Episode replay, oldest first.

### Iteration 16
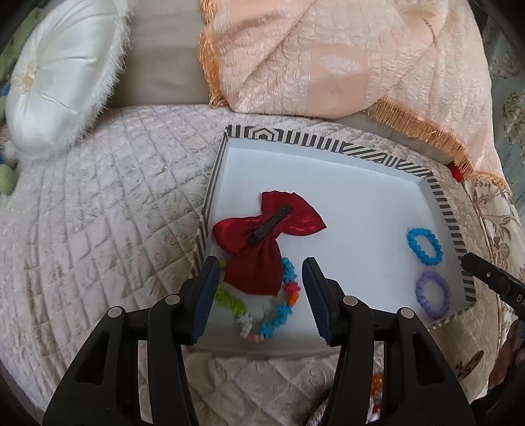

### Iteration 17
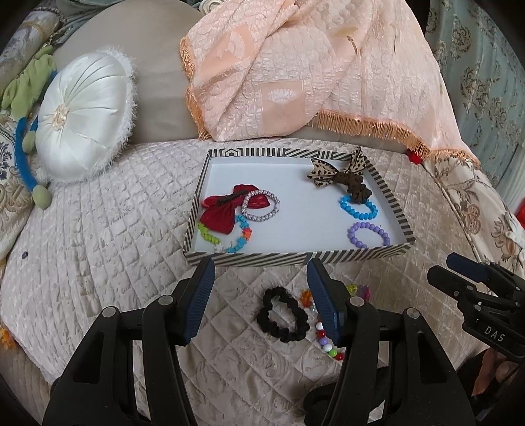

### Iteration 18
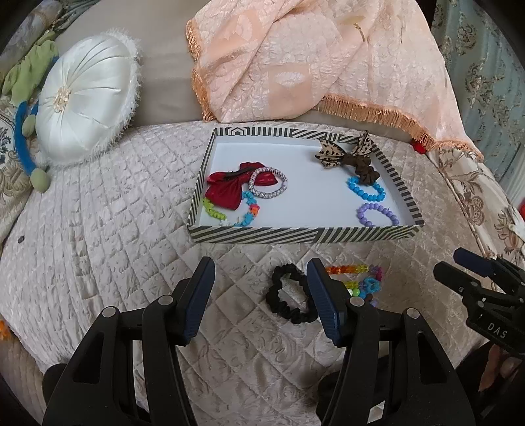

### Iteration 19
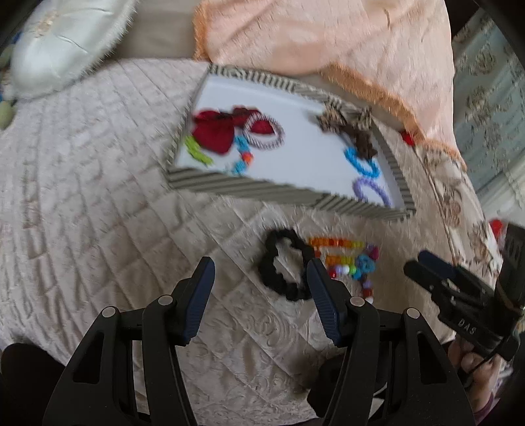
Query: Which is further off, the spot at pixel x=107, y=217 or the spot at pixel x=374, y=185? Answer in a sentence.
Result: It would be the spot at pixel x=374, y=185.
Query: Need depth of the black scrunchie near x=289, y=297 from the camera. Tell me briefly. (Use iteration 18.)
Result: Around 7.9 inches.
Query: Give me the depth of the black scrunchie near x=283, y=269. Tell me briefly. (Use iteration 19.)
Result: About 7.0 inches.
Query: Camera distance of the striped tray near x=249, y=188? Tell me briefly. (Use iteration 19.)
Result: Close to 7.2 inches.
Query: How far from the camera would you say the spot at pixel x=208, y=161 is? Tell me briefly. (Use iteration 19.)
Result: About 7.9 inches from the camera.
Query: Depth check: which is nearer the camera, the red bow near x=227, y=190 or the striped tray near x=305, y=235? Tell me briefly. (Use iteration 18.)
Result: Closer: the striped tray
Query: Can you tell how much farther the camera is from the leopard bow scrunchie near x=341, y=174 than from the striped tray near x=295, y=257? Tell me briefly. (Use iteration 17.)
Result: About 4.2 inches further away.
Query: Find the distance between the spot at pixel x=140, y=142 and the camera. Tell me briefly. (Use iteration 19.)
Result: About 7.6 inches from the camera.
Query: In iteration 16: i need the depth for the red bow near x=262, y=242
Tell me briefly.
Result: About 6.3 inches.
